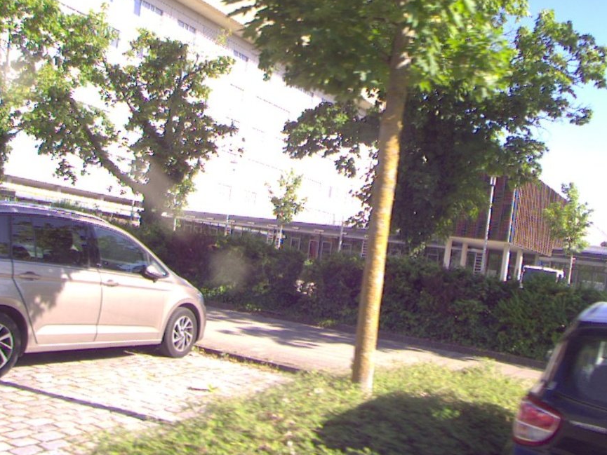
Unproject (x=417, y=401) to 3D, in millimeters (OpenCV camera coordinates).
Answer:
(833, 1219, 4966)

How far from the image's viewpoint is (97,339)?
7.51 m

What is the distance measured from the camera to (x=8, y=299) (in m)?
6.44

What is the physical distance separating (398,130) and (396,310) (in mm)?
8343

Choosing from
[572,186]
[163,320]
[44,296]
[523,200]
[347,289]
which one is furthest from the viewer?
[523,200]

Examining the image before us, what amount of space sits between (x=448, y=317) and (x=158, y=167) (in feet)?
29.9

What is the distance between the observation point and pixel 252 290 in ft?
48.0

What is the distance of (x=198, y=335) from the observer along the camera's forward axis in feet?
29.9

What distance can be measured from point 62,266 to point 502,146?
363 inches

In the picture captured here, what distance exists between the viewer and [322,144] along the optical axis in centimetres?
1411

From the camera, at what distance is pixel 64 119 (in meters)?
15.9

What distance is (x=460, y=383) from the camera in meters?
6.35

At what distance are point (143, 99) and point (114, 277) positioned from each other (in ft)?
30.3

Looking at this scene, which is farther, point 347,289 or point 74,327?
point 347,289

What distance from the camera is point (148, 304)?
8.13 meters

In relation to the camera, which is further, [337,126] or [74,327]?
[337,126]

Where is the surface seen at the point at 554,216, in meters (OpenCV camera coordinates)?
(10.97, -0.46, 30.22)

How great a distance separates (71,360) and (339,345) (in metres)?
4.45

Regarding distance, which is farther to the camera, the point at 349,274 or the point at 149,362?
the point at 349,274

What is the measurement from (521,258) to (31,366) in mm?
43846

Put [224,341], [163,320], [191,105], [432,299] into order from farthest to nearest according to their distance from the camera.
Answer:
[191,105] → [432,299] → [224,341] → [163,320]

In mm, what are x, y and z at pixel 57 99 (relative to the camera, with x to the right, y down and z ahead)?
(-5658, -2814, 16190)

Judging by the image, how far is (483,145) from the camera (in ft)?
44.8
